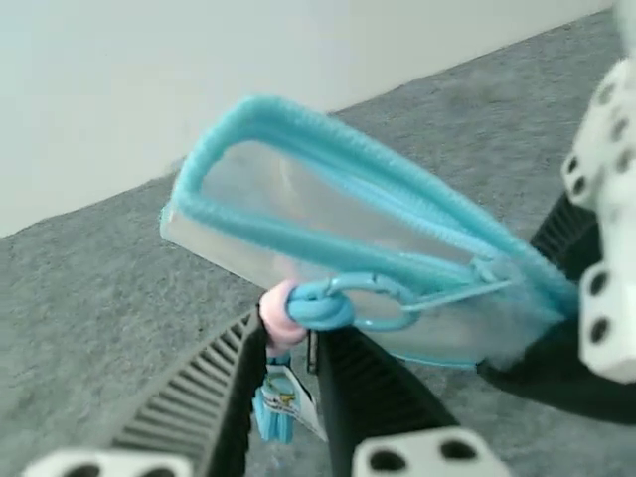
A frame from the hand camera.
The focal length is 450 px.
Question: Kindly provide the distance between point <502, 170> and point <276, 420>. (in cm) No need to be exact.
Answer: Somewhere around 24 cm.

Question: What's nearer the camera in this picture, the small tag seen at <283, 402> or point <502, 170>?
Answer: The small tag seen at <283, 402> is closer to the camera.

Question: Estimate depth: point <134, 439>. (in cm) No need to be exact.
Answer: The camera is 8 cm from point <134, 439>.

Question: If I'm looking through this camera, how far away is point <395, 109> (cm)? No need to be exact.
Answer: Point <395, 109> sits about 39 cm away.

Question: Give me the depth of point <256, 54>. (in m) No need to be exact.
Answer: Around 0.38 m.

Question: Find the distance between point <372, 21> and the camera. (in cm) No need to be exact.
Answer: The depth is 40 cm.

